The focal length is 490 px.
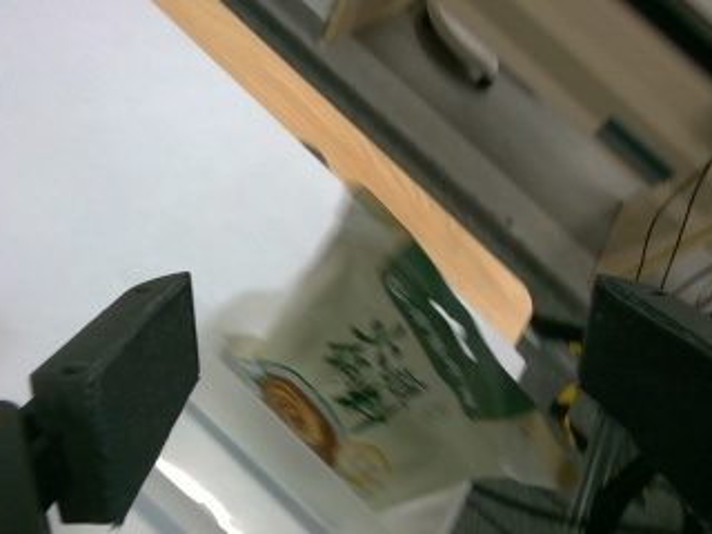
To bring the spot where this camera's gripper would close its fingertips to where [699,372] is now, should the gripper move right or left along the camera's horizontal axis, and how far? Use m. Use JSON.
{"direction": "right", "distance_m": 0.041}

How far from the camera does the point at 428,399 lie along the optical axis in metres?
0.214

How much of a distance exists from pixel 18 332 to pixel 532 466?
10.18 inches

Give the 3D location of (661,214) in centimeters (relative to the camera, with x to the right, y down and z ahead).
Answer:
(79.4, -13.6, 126.5)

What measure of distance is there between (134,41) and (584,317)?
4.486 ft

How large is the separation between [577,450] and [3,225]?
50.19 inches

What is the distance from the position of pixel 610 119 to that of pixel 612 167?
0.794 m

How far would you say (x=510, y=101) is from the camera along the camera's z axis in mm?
1830

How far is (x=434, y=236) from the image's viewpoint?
45.4 cm

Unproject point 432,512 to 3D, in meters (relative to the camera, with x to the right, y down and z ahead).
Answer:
(0.043, 0.139, 0.273)

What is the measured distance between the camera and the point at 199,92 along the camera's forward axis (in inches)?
15.32

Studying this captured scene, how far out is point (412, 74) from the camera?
1.648m

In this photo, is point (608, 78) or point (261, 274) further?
point (608, 78)

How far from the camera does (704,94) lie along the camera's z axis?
108.6 cm

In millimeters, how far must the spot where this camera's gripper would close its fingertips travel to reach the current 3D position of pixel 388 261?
80

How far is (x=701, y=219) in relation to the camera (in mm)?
1215

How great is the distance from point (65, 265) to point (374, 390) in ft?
0.643

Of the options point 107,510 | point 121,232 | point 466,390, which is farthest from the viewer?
point 121,232

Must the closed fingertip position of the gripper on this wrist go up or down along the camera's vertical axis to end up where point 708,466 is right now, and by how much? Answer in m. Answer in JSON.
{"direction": "down", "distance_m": 0.021}

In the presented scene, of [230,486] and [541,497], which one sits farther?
[541,497]

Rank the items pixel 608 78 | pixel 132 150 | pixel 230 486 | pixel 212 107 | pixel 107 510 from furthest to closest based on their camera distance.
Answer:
pixel 608 78 → pixel 212 107 → pixel 132 150 → pixel 230 486 → pixel 107 510

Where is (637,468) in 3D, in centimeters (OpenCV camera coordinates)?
(64.3, 46.0, 111.1)

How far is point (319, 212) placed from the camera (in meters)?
0.382

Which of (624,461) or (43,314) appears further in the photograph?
(624,461)

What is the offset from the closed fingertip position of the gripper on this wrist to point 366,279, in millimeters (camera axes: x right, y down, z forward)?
(-2, -1, 101)

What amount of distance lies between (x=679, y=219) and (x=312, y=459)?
130.3cm

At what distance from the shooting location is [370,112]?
1.463 m
